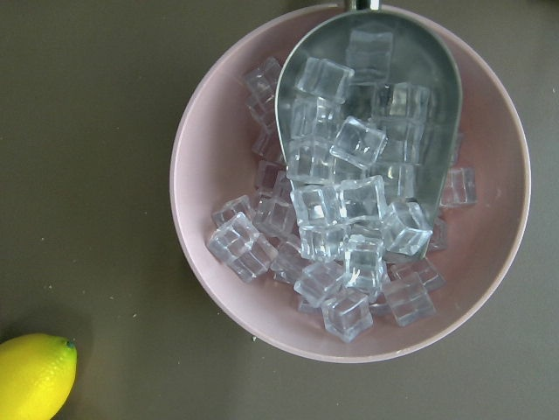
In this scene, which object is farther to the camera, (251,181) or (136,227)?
(136,227)

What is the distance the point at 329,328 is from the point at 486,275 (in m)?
0.10

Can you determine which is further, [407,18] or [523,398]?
[523,398]

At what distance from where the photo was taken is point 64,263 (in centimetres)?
33.1

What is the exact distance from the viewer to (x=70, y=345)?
307mm

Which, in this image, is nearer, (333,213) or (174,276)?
(333,213)

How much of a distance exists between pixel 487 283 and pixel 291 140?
0.14 metres

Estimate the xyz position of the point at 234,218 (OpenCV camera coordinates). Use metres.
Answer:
(-0.029, 0.006, 0.255)

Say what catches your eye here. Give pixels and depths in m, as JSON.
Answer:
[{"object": "ice bowl", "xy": [189, 174], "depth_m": 0.242}, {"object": "scoop", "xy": [285, 106], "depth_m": 0.233}]

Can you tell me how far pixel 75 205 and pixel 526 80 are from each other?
37.5cm

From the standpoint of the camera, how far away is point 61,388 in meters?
0.29

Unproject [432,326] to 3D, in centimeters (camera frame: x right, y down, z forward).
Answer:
(8.8, 6.8, 23.3)

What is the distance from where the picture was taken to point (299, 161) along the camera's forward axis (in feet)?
0.78

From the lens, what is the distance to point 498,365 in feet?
1.05

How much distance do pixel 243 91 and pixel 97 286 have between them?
20.0 cm

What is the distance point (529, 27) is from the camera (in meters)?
0.32

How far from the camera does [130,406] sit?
1.084 feet

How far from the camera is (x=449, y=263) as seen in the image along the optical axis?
0.872 ft
